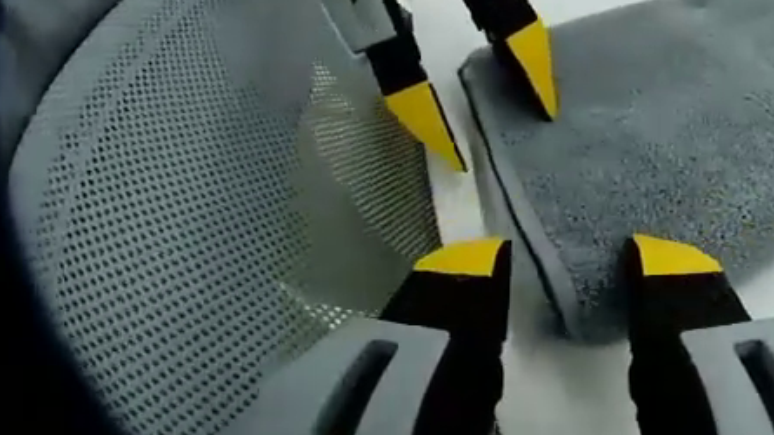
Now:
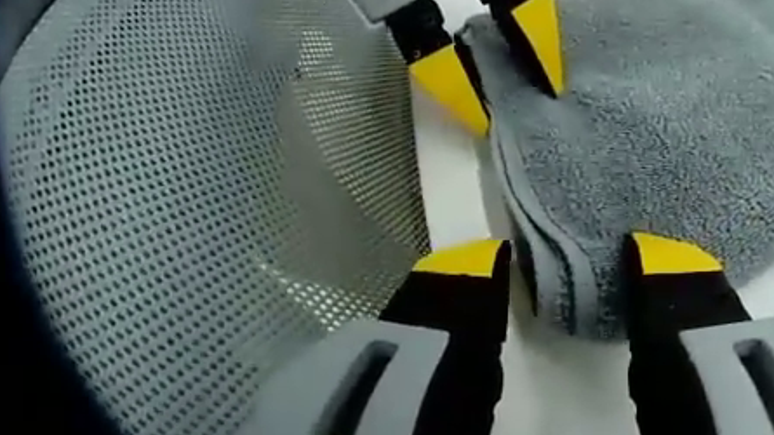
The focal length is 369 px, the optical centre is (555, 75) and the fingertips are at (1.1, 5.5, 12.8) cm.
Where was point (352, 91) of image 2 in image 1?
[359, 121]
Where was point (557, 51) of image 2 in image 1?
[550, 78]
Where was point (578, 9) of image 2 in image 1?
[571, 40]
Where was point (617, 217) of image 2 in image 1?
[613, 227]
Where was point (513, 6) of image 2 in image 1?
[508, 34]
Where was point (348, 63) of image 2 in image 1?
[350, 95]
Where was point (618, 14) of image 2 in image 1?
[610, 43]
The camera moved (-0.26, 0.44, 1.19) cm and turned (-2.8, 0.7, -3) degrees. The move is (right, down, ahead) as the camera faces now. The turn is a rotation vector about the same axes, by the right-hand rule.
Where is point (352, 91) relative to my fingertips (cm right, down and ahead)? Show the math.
Same point in image 1: (359, 121)
Lens distortion: too large to triangulate
Depth by eye ~ 16.9 cm
Right of the camera ~ -10.5 cm
Down from the camera ~ 0.8 cm
Offset = (right, down, depth) - fingertips = (-10.5, 0.8, 16.9) - (1.1, 5.5, 12.8) = (-11.6, -4.7, 4.1) cm
Between the fingers? no
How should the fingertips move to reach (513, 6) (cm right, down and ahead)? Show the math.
Same point in image 1: (508, 34)
Lens distortion: too large to triangulate
Depth by eye ~ 16.0 cm
Right of the camera = (x - centre x) * depth / focal length = (513 - 555) * 16.0 / 369 = -1.8 cm
Down from the camera = (y - centre y) * depth / focal length = (6 - 75) * 16.0 / 369 = -3.0 cm
Offset = (right, down, depth) - fingertips = (-1.8, -3.0, 16.0) - (1.1, 5.5, 12.8) = (-2.9, -8.5, 3.2) cm
Between the fingers? no
